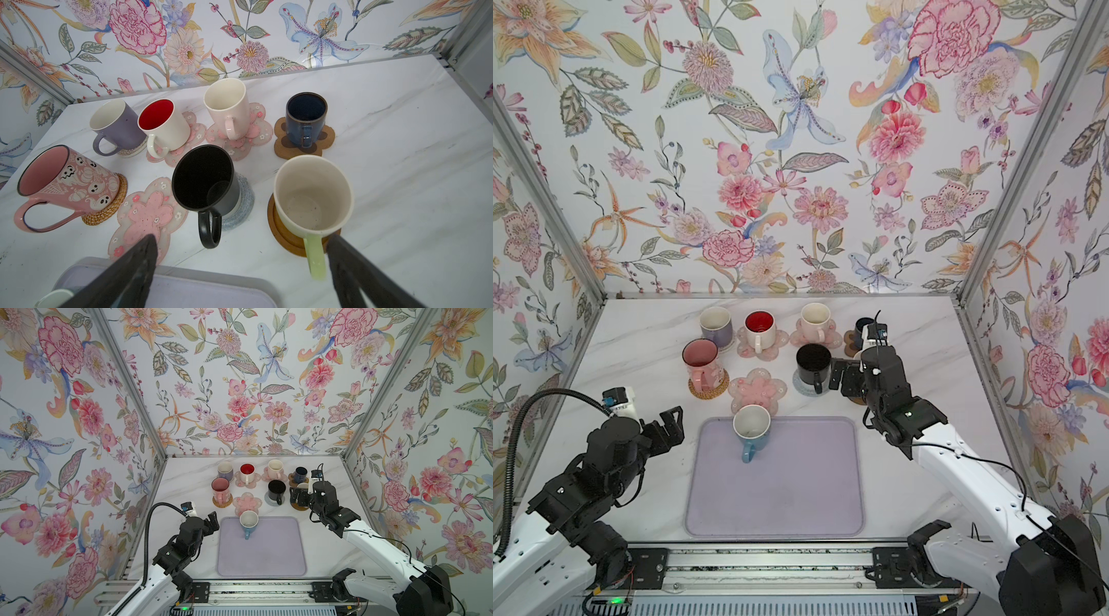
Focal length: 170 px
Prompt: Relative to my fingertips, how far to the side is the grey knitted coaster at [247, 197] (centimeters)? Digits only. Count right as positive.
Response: +1.5

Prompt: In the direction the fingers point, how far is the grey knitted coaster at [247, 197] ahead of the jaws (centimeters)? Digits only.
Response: 17.6

